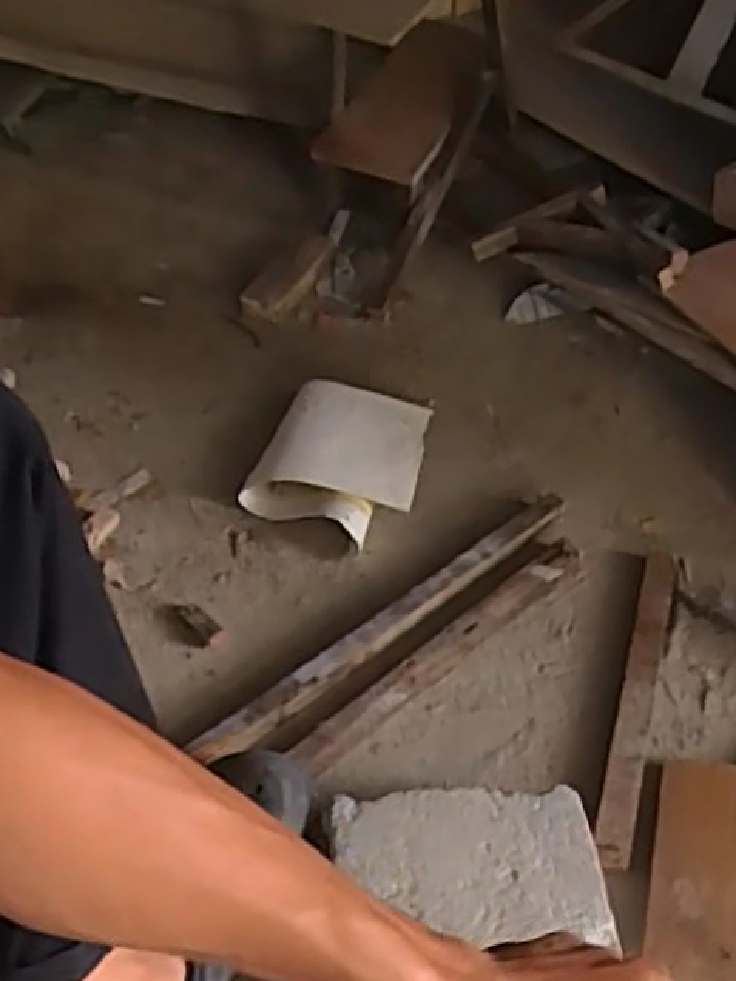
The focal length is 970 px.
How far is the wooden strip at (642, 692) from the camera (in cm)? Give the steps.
Opposite edges: (662, 552), (607, 870)
Actual size ~ 30.5 cm
Apparent size = sqrt((662 - 607)**2 + (870 - 552)**2) = 323 px
Depth = focal length * actual size / apparent size = 970 * 30.5 / 323 = 91.6 cm
